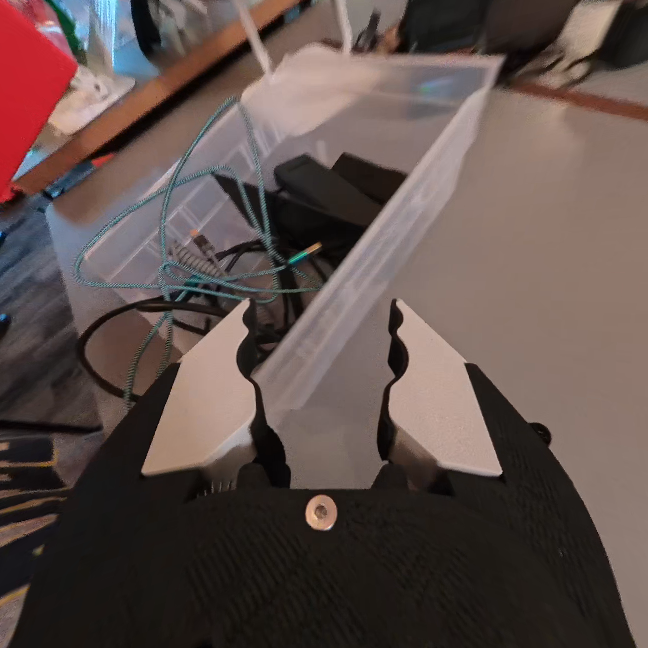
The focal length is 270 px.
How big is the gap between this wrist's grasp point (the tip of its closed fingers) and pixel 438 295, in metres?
0.132

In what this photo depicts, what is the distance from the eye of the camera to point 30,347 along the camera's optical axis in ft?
5.034

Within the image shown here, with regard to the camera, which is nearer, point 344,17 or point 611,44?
point 611,44

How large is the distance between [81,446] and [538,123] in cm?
58.2

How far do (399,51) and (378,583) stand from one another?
650 mm

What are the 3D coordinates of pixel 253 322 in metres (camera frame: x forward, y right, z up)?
(0.123, -0.032, 0.001)

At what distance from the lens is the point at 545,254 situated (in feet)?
0.747

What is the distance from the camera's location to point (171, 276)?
26.3 centimetres

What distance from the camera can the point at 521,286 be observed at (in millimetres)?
222

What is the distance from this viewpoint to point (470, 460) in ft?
0.205

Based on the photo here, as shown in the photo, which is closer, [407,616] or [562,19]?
[407,616]

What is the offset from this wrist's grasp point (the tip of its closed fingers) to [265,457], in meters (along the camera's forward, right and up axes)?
(0.059, -0.045, -0.118)

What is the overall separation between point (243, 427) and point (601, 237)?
0.304 m

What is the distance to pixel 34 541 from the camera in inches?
6.80

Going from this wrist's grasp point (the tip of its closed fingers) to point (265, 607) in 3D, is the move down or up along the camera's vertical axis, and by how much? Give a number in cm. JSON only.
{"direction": "down", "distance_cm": 5.5}

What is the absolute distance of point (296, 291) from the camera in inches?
10.18

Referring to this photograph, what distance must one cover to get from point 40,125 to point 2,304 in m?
2.466

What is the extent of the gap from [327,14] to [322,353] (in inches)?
28.48

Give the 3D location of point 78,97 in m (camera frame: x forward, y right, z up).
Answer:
(0.566, -0.510, 0.472)

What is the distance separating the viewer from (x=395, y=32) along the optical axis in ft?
1.493

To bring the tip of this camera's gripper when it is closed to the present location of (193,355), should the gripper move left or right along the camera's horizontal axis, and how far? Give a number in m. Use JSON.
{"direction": "left", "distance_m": 0.045}

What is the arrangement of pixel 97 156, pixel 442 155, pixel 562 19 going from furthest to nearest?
pixel 97 156, pixel 562 19, pixel 442 155

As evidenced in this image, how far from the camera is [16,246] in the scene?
2101mm

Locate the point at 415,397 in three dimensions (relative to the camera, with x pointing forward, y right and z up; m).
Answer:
(0.078, 0.026, -0.021)

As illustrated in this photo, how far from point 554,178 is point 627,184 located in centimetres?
5.3

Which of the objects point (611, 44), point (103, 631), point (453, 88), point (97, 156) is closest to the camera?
point (103, 631)

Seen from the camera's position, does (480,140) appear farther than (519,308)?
Yes
